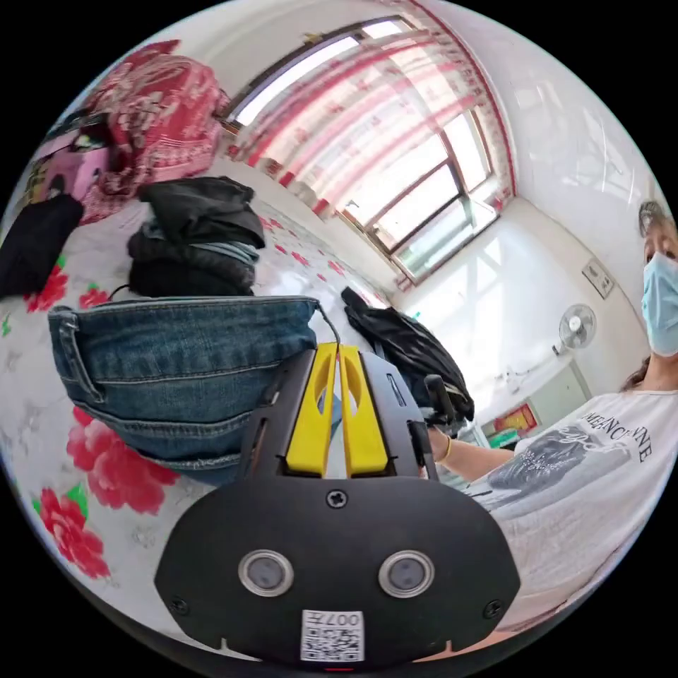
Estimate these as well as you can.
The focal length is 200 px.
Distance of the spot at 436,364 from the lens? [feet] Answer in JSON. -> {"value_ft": 3.6}
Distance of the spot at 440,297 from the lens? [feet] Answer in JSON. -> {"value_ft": 9.4}
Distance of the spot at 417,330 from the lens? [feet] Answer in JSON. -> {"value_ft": 4.0}
